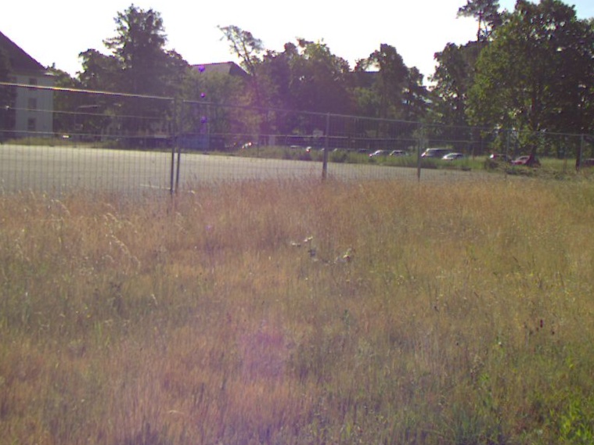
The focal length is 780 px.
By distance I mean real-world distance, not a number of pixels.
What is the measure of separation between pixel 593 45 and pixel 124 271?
49.0m

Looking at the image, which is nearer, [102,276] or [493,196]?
[102,276]

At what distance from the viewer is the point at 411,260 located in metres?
7.81

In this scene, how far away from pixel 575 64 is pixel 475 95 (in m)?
8.10

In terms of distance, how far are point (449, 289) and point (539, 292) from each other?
72 cm

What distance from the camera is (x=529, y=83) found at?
5597cm

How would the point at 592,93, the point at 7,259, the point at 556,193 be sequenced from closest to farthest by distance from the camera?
1. the point at 7,259
2. the point at 556,193
3. the point at 592,93

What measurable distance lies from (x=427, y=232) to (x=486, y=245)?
36.8 inches

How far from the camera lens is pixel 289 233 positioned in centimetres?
931

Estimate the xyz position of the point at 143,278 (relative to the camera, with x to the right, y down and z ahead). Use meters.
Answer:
(-1.27, 0.45, 6.36)

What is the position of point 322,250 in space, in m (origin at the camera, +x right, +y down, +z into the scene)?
(0.20, 0.23, 6.83)

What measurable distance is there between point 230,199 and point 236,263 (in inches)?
89.5

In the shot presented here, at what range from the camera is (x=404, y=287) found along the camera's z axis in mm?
6492

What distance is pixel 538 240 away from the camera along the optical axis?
9.02m

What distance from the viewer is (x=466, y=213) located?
33.3 feet

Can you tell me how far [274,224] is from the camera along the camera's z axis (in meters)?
9.49

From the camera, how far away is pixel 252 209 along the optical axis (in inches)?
367

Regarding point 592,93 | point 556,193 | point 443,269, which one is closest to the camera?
point 443,269

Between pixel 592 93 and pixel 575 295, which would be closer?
pixel 575 295

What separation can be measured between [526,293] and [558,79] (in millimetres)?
47431

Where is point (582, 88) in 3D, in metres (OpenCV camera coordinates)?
(17.27, -8.00, 49.67)

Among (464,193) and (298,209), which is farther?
(464,193)

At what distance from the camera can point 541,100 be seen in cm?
5184
